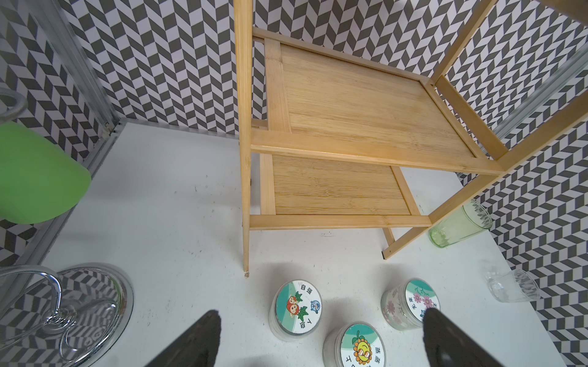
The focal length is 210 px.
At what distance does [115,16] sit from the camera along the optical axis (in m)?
0.393

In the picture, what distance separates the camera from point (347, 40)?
1.572 ft

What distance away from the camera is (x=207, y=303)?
37.0cm

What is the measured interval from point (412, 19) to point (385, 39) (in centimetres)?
6.2

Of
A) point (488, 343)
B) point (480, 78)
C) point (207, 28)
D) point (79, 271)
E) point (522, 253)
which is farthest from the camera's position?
point (522, 253)

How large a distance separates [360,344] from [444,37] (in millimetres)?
654

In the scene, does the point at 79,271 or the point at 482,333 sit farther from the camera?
the point at 482,333

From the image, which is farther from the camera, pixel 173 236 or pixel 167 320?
pixel 173 236

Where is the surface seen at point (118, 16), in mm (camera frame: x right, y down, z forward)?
(-368, -323, 393)

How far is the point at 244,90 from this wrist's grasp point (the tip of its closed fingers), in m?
0.145

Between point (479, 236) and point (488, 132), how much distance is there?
51.6 centimetres

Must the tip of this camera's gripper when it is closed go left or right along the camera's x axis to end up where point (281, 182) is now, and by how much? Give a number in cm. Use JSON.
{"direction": "left", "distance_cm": 5.3}

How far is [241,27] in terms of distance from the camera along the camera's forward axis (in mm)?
124

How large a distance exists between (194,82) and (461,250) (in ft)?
2.770

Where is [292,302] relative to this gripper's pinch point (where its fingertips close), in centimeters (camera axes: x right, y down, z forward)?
(-3.2, 10.8, 23.7)

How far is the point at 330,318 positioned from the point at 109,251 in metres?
0.428

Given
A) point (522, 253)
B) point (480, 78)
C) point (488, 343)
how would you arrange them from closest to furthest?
point (488, 343), point (480, 78), point (522, 253)

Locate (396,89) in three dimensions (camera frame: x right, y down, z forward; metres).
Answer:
(0.140, -0.170, 0.344)

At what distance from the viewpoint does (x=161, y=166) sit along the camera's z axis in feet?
1.614

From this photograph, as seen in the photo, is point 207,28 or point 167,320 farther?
point 207,28

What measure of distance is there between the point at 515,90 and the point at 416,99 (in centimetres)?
54.6

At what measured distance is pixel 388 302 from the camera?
0.433 meters

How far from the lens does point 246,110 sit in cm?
16.1

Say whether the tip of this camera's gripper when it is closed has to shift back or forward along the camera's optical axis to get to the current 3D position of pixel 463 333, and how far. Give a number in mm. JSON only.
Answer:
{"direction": "back", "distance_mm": 22}

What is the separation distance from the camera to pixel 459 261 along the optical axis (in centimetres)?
59.2

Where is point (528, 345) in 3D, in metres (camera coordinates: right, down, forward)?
(0.536, 0.345, 0.506)

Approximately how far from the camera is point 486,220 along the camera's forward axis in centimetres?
51.9
